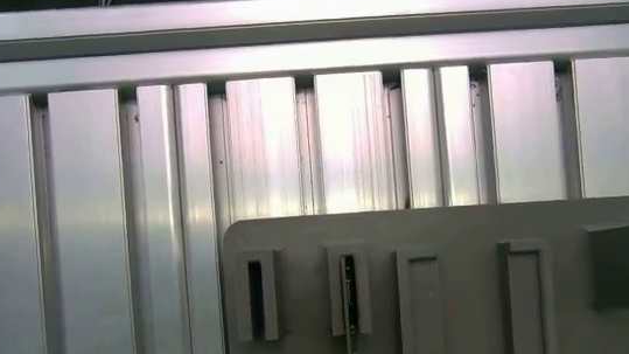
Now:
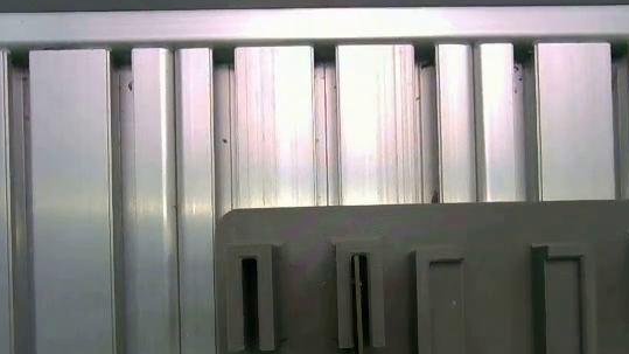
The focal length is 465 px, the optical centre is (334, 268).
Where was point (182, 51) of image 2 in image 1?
[180, 87]
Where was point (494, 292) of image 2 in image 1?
[462, 282]
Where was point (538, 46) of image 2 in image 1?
[490, 67]
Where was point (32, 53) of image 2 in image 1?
[50, 95]
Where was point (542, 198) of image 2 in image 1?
[500, 197]
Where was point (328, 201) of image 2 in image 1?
[314, 210]
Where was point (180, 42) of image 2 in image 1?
[178, 79]
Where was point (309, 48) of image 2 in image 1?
[291, 78]
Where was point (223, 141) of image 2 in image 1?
[220, 162]
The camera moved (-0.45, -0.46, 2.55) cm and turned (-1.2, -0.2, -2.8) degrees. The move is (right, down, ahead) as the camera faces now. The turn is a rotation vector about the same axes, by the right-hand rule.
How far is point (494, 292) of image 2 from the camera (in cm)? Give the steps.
Same point in image 1: (462, 282)
Lens distortion: small
Without the rotation = (462, 282) rotated by (1.2, 0.2, 2.8) degrees = (463, 279)
Disparity in x = 463 - 494 = -31 px
Pixels from centre = 463 - 334 = 129 px
Depth = (focal length * move right - pixels from centre * move ahead) / disparity = (465 * (-0.45) - 129 * 2.55) / (-31) = (-209.25 - 328.95) / (-31) = -538.2 / (-31) = 17.4 cm
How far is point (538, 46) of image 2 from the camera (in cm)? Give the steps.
Same point in image 1: (490, 67)
Lens distortion: small
Without the rotation = (490, 67) rotated by (1.2, 0.2, 2.8) degrees = (503, 63)
Disparity in x = 503 - 538 = -35 px
Pixels from centre = 503 - 334 = 169 px
Depth = (focal length * move right - pixels from centre * move ahead) / disparity = (465 * (-0.45) - 169 * 2.55) / (-35) = (-209.25 - 430.95) / (-35) = -640.2 / (-35) = 18.3 cm
